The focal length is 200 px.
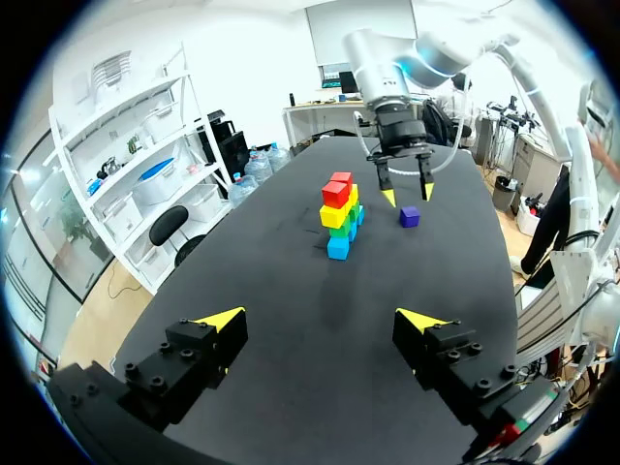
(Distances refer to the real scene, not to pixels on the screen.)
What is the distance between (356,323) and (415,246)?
0.598 ft

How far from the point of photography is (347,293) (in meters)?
0.306

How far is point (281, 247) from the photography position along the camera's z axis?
40.3cm

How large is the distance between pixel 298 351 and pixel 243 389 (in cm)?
10.1

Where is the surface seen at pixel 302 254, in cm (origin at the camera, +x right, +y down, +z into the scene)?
(-3.1, 3.3, 38.2)

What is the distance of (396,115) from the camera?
0.910 feet

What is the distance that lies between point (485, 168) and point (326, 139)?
8.513ft

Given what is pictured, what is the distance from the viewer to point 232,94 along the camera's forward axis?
6.056ft

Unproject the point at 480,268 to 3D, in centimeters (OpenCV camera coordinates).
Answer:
(28.9, 5.7, 28.0)

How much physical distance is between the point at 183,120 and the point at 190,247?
1.344m

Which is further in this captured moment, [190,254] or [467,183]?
[467,183]

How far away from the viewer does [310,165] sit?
678 mm

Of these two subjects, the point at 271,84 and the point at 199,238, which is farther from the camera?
the point at 271,84

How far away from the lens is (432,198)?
0.444 metres

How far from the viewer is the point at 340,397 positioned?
192 mm

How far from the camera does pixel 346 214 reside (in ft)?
1.097

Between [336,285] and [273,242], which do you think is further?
[273,242]

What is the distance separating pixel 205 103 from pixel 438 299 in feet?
8.160

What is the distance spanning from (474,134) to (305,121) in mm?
2606

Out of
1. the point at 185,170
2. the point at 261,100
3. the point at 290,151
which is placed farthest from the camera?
the point at 290,151

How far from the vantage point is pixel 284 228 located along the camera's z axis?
447 mm

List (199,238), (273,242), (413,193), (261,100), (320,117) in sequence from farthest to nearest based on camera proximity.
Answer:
(320,117) → (261,100) → (199,238) → (413,193) → (273,242)

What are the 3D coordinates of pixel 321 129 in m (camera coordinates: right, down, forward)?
(0.033, -1.930, 3.303)
